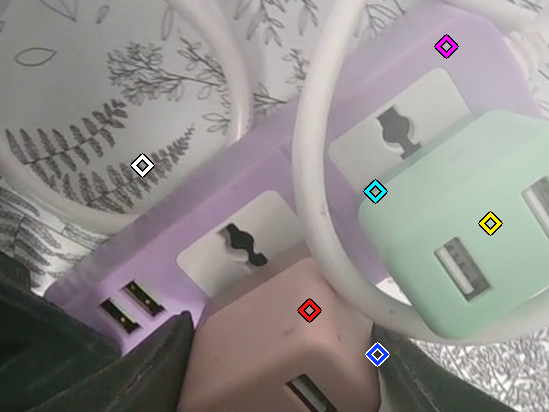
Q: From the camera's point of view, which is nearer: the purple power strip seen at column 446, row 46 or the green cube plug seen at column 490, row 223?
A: That's the green cube plug.
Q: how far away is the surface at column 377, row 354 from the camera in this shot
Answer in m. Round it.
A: The depth is 0.13 metres.
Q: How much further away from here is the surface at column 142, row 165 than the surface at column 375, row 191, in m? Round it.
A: Around 0.06 metres deeper.
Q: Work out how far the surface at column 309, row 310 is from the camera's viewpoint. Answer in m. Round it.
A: 0.12 metres or so.
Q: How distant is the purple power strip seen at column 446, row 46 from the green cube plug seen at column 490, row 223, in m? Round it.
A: About 0.04 metres.
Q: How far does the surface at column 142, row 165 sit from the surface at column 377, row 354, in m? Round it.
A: It's about 0.10 metres.
